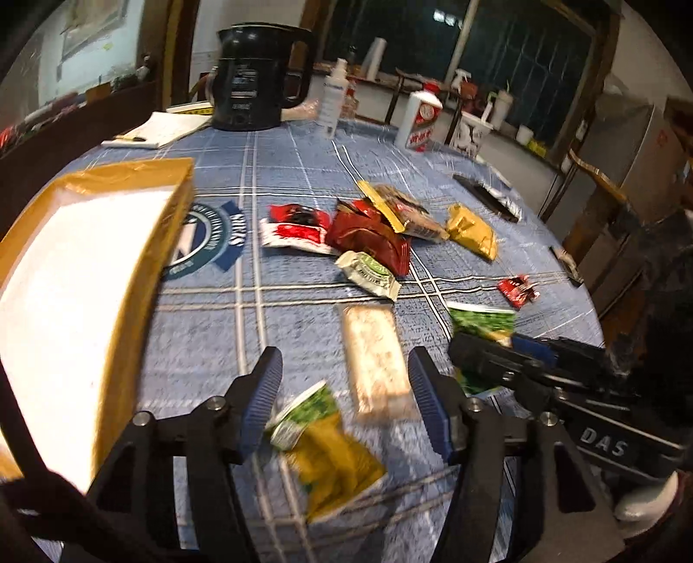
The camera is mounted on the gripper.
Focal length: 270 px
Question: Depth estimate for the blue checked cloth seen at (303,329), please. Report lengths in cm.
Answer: 17.4 cm

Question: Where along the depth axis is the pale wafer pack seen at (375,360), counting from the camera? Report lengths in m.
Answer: 0.168 m

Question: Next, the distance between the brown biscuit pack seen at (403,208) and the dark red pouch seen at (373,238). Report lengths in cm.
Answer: 5.6 cm

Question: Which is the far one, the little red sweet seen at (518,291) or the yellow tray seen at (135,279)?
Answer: the little red sweet

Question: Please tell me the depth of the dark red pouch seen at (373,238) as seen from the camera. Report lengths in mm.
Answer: 219 mm

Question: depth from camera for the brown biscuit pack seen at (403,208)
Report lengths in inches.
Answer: 9.7 in

